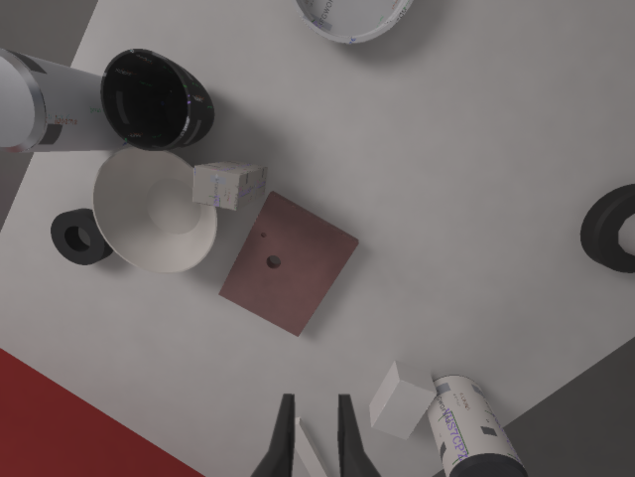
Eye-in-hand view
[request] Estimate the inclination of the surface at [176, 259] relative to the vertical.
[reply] approximately 41 deg
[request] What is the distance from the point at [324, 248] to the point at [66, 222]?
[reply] approximately 30.1 centimetres
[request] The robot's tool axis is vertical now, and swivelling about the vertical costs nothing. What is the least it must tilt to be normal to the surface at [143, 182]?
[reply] approximately 45 deg
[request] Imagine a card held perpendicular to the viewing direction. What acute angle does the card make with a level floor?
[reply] approximately 18 deg
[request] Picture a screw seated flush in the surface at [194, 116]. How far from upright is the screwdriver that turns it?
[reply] approximately 90 deg
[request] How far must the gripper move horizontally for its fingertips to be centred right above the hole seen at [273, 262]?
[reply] approximately 7.1 centimetres
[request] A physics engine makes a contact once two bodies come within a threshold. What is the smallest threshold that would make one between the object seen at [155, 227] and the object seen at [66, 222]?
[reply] approximately 3.0 centimetres
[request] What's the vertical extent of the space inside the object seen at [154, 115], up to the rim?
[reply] approximately 7.1 centimetres
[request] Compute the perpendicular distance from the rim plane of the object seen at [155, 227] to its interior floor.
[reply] approximately 3.7 centimetres
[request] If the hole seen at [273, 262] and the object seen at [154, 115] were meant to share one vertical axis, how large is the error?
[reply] approximately 18.3 centimetres
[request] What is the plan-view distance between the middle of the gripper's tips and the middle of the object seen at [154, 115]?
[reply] approximately 21.4 centimetres
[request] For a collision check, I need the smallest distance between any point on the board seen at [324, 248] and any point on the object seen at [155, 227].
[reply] approximately 3.6 centimetres
